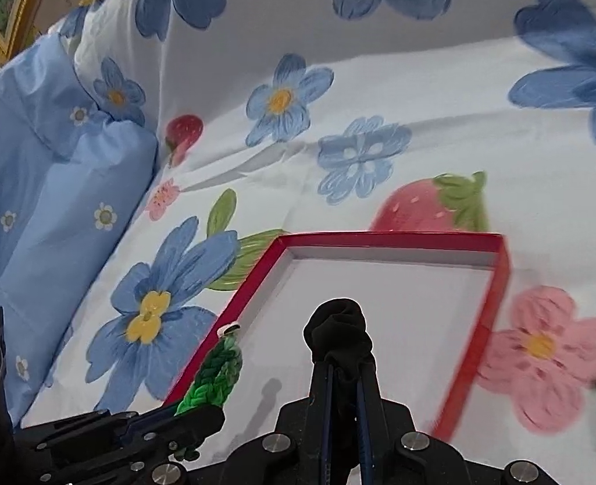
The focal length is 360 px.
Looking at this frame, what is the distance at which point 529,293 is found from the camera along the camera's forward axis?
17.1 cm

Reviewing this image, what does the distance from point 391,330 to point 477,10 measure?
0.334 meters

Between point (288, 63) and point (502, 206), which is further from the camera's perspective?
point (288, 63)

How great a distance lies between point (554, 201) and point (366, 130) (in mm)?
212

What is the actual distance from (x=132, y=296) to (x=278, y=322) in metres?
0.277

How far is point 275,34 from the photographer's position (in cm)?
41.0

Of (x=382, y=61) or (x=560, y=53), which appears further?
(x=382, y=61)

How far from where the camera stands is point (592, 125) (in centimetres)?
20.0

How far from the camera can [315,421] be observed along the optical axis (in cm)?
7.9

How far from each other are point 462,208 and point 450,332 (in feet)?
0.304

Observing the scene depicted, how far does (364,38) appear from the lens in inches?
14.37

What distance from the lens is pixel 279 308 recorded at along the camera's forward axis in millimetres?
297

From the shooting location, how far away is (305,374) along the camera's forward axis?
0.233m

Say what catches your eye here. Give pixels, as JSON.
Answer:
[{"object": "pale blue pillow", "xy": [12, 183]}]

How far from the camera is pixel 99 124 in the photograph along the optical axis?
2.227ft

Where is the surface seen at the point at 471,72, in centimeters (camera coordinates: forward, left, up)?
(30.5, -17.0, 17.9)

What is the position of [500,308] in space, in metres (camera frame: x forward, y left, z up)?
(0.177, -0.114, -0.036)

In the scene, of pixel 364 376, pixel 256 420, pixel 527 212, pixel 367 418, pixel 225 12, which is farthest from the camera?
pixel 225 12
